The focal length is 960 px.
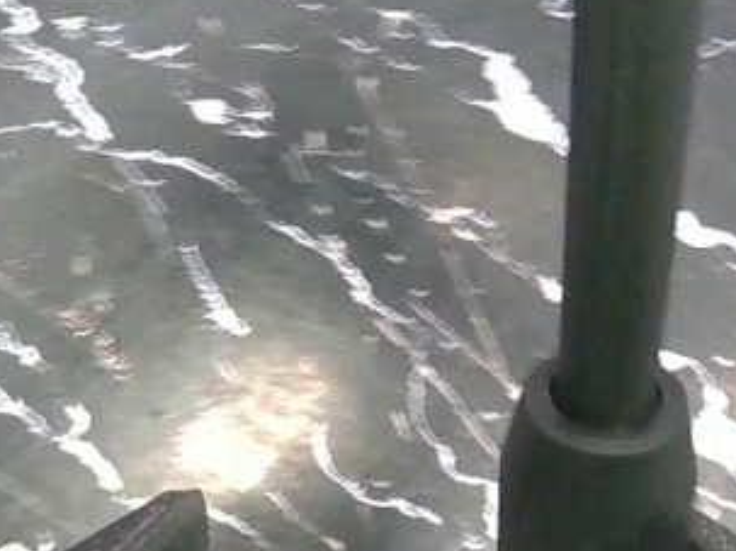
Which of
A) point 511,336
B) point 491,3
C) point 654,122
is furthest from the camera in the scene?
point 491,3

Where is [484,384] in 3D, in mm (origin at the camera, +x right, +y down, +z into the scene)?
(32, 29, 254)

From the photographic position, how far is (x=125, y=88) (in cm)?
26.5

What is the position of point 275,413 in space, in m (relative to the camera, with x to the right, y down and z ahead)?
(-0.024, 0.036, 0.248)

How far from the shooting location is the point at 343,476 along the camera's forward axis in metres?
0.245

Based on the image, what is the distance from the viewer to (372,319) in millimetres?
256

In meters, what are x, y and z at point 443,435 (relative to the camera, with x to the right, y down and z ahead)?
(0.020, 0.043, 0.250)

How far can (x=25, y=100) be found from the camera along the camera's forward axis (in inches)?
10.31

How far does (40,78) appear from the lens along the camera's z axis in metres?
0.264

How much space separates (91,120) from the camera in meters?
0.262

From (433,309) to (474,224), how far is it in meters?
0.027

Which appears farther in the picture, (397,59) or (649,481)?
(397,59)

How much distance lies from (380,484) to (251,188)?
0.086m

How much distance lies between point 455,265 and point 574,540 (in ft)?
0.516

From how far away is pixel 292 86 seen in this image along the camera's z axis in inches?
10.59

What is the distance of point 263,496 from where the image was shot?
0.242 meters

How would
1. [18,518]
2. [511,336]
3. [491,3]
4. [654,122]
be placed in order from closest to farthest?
1. [654,122]
2. [18,518]
3. [511,336]
4. [491,3]

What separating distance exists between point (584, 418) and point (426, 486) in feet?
0.486

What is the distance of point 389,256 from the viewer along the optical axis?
260 millimetres

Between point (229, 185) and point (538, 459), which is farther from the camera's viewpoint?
point (229, 185)

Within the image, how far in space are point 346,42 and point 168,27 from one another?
0.156 ft

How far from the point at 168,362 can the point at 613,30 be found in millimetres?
185

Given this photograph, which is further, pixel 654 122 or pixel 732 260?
pixel 732 260
